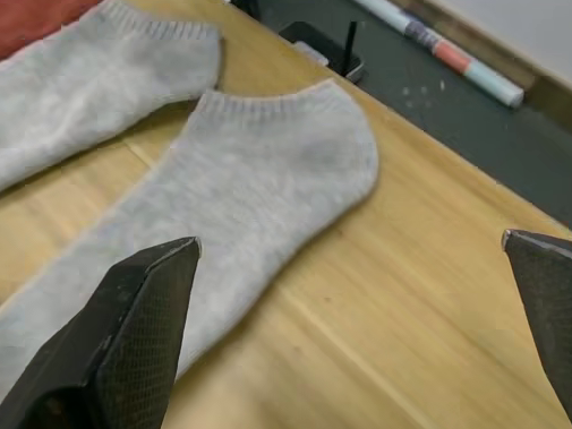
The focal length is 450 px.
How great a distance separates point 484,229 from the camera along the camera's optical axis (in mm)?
191

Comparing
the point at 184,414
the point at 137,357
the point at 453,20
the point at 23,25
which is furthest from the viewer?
the point at 453,20

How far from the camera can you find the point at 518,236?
98 mm

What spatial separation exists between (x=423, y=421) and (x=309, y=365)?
0.047 metres

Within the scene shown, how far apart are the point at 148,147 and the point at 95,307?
0.165m

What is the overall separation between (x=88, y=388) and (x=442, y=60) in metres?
1.155

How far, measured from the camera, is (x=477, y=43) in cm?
101.6

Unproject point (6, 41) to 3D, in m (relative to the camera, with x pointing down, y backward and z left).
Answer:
(-0.092, -0.238, 0.148)

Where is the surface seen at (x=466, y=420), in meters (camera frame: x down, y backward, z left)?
(0.076, -0.161, -0.067)

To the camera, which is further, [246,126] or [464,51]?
[464,51]

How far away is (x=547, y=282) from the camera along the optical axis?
0.278 feet

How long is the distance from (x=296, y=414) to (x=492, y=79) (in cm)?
103.9

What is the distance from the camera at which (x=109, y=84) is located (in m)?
0.229

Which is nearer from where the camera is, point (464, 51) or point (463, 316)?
point (463, 316)

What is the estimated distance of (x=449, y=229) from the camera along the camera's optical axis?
0.193m

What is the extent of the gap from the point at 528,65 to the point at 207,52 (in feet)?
3.151

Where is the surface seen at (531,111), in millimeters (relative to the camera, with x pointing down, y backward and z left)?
(-248, -1012, -591)

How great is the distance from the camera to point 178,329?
94 millimetres

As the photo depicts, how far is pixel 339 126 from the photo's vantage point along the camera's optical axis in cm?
21.5

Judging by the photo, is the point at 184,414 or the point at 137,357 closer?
the point at 137,357

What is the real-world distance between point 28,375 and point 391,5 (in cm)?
123.5

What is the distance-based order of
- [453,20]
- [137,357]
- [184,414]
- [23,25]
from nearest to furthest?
[137,357]
[184,414]
[23,25]
[453,20]

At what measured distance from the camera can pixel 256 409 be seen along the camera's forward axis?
0.170 metres
